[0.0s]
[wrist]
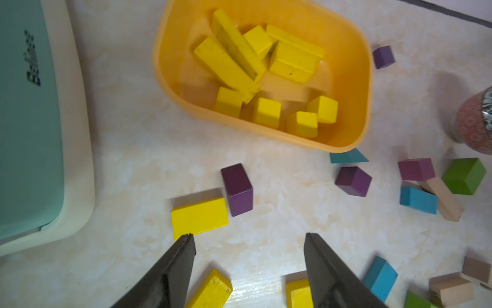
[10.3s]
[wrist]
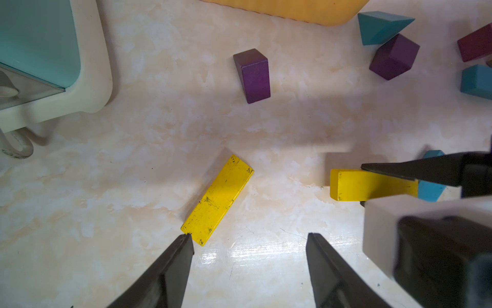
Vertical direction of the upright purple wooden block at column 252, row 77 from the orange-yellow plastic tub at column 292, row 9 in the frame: down
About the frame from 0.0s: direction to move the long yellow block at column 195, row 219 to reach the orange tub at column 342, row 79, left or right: right
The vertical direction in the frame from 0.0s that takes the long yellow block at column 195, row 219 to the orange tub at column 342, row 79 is up.
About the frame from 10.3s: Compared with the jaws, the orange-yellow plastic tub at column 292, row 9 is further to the right in the image.
